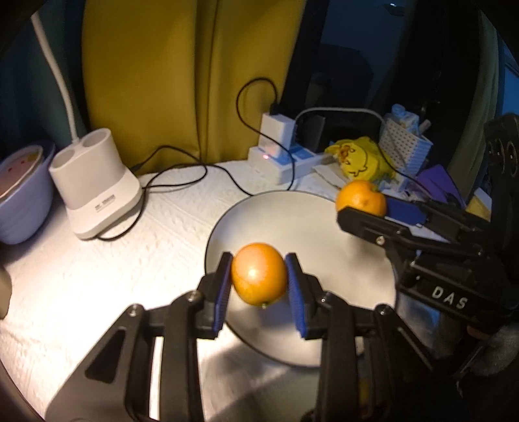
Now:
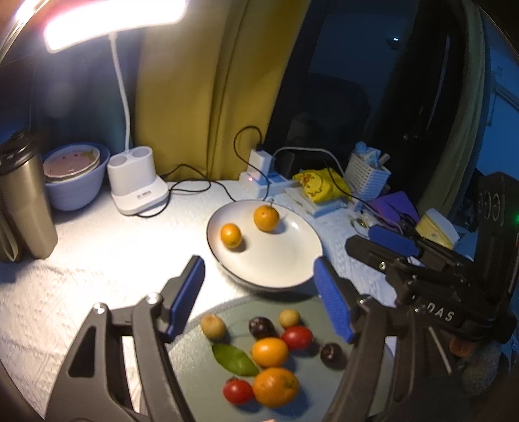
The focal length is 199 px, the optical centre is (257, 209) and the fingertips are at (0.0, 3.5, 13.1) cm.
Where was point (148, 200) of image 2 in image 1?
[112, 211]
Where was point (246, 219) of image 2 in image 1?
[270, 226]
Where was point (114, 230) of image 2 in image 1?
[71, 266]
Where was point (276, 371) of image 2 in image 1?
out of view
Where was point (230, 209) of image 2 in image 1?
[244, 212]
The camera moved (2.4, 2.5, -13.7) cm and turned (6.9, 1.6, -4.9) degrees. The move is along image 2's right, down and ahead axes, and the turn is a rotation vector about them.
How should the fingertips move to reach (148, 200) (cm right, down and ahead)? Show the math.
In image 1: (112, 211)
Lens distortion: too large to triangulate
Depth ≈ 30.3 cm
Right of the camera ≈ -18.6 cm
Down from the camera ≈ -1.6 cm
Offset = (right, down, depth) - fingertips = (-18.6, -1.6, 30.3) - (0.0, 3.5, 13.1) = (-18.6, -5.1, 17.2) cm
If I closed now, would that point be between the fingertips? no
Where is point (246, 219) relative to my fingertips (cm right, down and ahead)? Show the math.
In image 1: (270, 226)
Lens distortion: small
With the camera's turn undone = (270, 226) rotated by (-6.9, -1.6, 4.9) degrees = (262, 251)
Parallax in y = 251 - 219 = 32 px
Pixels from centre = 251 - 209 = 42 px
Depth = (focal length * move down - pixels from centre * move ahead) / parallax = (199 * 2.5 - 42 * (-13.7)) / 32 = (497.5 - (-575.4)) / 32 = 1072.9 / 32 = 33.5 cm
Right of the camera = (x - centre x) * depth / focal length = (246 - 257) * 33.5 / 199 = -1.9 cm
Down from the camera = (y - centre y) * depth / focal length = (219 - 209) * 33.5 / 199 = 1.7 cm
Offset = (right, down, depth) - fingertips = (-1.9, 1.7, 33.5) - (0.0, 3.5, 13.1) = (-1.9, -1.8, 20.4) cm
If I closed now, would that point be between the fingertips? no
